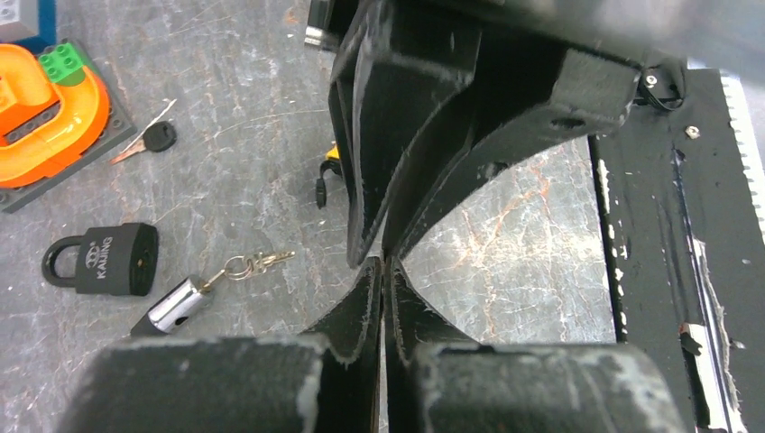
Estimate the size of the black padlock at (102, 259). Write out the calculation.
True size ≈ 9.1 cm
Endpoints: (43, 259), (156, 259)
Size in pixels = 156 − 43 = 113 px
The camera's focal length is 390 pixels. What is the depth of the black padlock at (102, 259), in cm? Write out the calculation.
Distance from the camera = focal length × true size / size in pixels = 390 × 9.1 / 113 = 31.4 cm
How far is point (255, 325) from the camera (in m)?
0.302
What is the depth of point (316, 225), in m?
0.321
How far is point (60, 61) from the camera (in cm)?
34.2
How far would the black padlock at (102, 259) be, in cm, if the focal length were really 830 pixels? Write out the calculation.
Distance from the camera = focal length × true size / size in pixels = 830 × 9.1 / 113 = 66.8 cm
